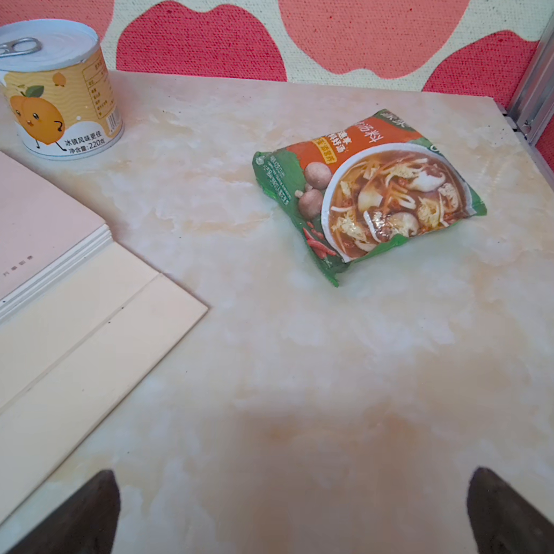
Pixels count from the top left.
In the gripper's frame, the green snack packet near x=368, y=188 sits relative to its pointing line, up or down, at 1.6 inches up.
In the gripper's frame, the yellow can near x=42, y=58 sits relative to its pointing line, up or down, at 4.2 inches up.
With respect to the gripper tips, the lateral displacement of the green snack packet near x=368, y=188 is 1.8 inches to the right.
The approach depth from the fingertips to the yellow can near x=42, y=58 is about 8.2 inches.
